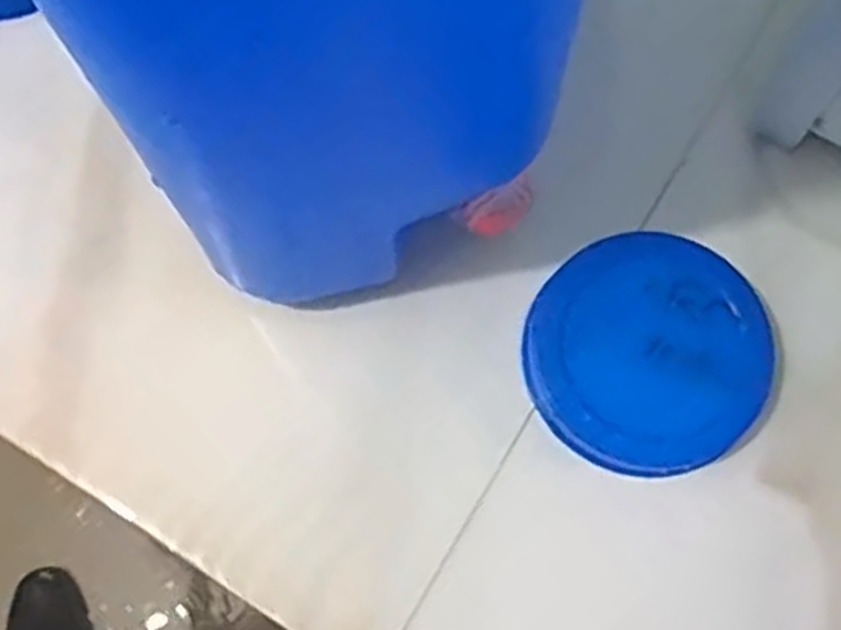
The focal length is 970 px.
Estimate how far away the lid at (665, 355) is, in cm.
48.8
